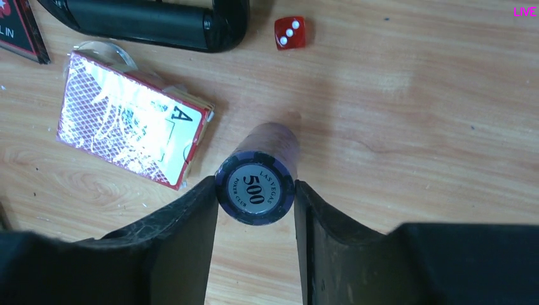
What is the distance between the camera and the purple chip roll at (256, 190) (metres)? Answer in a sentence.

It's 0.13 m away.

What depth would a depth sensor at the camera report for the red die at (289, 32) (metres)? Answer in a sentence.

The depth is 0.16 m.

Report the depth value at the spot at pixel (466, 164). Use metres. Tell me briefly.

Looks like 0.18 m.

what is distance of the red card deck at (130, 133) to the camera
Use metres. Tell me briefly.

0.18 m.

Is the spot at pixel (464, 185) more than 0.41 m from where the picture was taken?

No.

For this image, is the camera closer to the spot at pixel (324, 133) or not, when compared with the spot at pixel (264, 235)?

Yes.

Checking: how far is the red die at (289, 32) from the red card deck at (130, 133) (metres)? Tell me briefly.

Straight line: 0.12 m.

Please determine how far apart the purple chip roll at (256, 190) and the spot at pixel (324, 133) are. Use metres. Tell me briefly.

Close to 0.08 m.

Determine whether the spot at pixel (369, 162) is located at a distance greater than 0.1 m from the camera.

Yes.

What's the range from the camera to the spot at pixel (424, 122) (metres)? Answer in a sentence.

It's roughly 0.17 m from the lens.

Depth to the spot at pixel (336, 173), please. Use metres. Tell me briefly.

Maybe 0.19 m.

